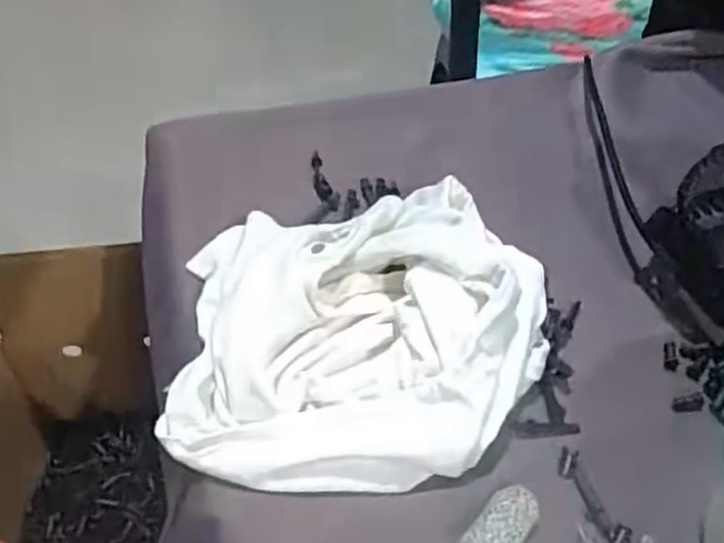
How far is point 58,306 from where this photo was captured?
83.3 cm

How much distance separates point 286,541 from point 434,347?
0.129m

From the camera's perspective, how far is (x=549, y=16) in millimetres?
997

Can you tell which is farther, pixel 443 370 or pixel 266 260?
pixel 266 260

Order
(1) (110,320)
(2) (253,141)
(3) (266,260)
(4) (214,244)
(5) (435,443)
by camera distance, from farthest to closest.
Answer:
(1) (110,320)
(2) (253,141)
(4) (214,244)
(3) (266,260)
(5) (435,443)

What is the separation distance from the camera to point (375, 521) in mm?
379

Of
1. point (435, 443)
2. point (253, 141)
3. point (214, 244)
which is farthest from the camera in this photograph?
point (253, 141)

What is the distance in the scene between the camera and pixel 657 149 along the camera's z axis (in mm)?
602

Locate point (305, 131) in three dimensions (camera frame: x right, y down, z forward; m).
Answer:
(-0.042, -0.108, 0.589)

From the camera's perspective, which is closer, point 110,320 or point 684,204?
point 684,204

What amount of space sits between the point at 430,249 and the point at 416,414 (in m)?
0.095

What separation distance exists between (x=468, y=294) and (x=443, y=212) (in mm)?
57

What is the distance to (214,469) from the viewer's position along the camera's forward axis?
1.209 feet

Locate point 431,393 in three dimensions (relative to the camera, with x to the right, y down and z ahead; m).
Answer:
(0.036, 0.062, 0.362)

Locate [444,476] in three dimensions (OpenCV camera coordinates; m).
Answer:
(0.042, 0.104, 0.361)

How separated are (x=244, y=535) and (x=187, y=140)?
1.041 feet

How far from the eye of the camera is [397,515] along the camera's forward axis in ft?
1.237

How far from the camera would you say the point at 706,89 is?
1.975 feet

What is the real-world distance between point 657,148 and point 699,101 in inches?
2.08

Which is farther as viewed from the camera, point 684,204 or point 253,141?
point 253,141

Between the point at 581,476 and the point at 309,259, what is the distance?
18.5 cm

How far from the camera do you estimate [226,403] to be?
0.383 meters

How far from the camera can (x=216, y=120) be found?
1.908ft
